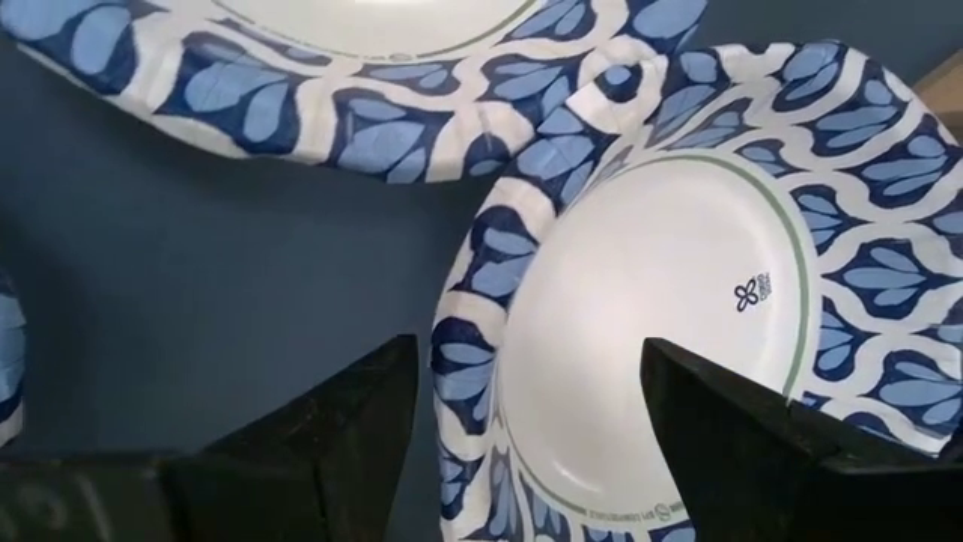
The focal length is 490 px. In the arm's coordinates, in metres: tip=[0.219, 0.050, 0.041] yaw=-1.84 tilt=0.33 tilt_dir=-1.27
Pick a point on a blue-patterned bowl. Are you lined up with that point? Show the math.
Blue-patterned bowl: pixel (423, 118)
Where the gripper would land: (467, 295)
Gap right in the picture: about -0.023 m
Gap up in the picture: about 0.051 m
Picture right, in the arm's axes = (cos(yaw), sin(yaw)) = (cos(-1.84), sin(-1.84)) = (-0.266, -0.964)
Picture up, in the arm's axes = (-sin(yaw), cos(yaw)) = (0.964, -0.266)
Move = gap right * picture right + gap up * picture up = -0.023 * (-0.266, -0.964) + 0.051 * (0.964, -0.266) = (0.055, 0.009) m
New position = tip + move = (0.219, 0.050) + (0.055, 0.009) = (0.274, 0.059) m
Distance to move = sqrt(0.055^2 + 0.009^2) = 0.056 m
Lined up (within 0.02 m)? 0.056 >= 0.02, so no
